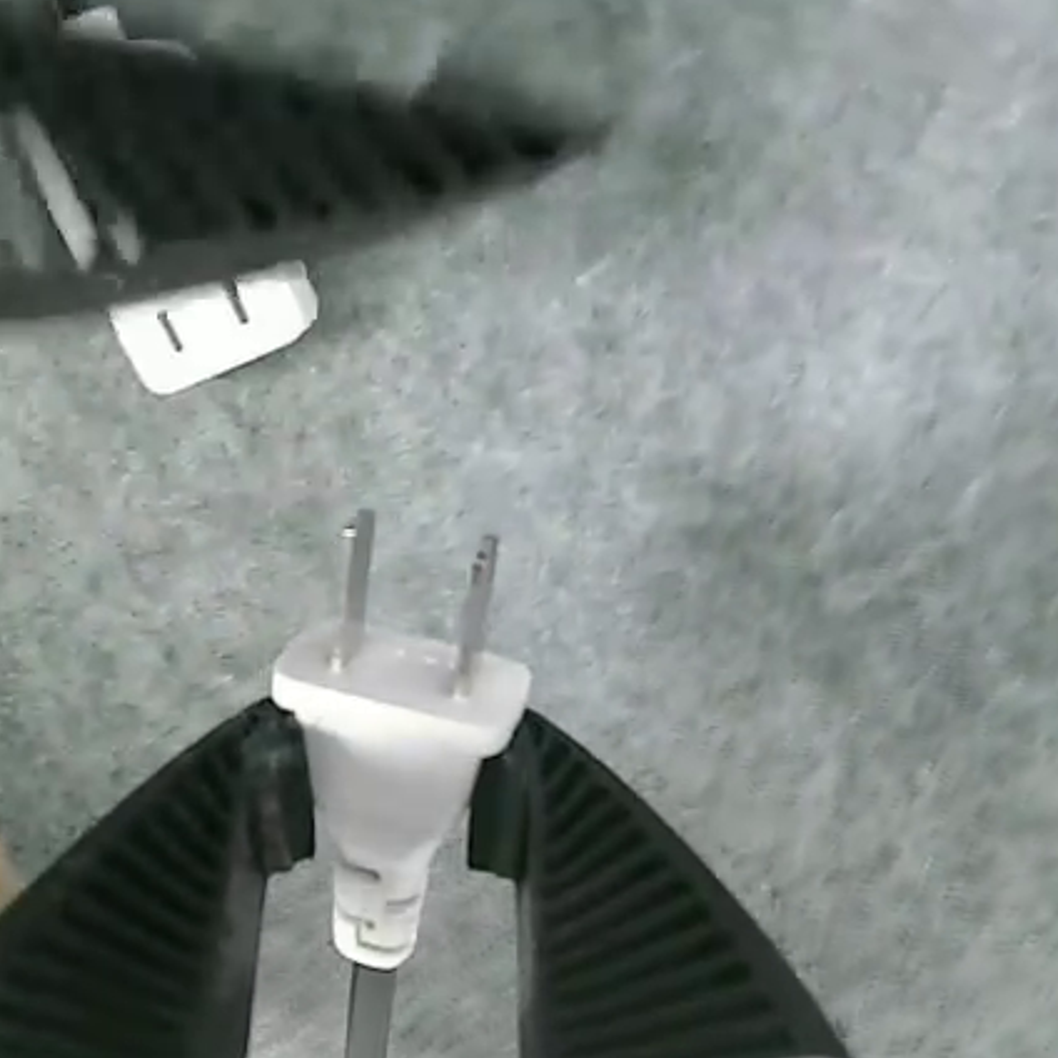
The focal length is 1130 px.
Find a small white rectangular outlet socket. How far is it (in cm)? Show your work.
Location: (215, 333)
Opposite edges: (126, 354), (317, 307)
Apparent size = √((317 - 126)² + (354 - 307)²) = 197 px
Actual size ≈ 3.3 cm
Distance from the camera = focal length × actual size / apparent size = 1130 × 3.3 / 197 = 18.9 cm
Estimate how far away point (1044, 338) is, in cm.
21.5
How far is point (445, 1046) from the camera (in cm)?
28.5
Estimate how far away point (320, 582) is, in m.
0.231
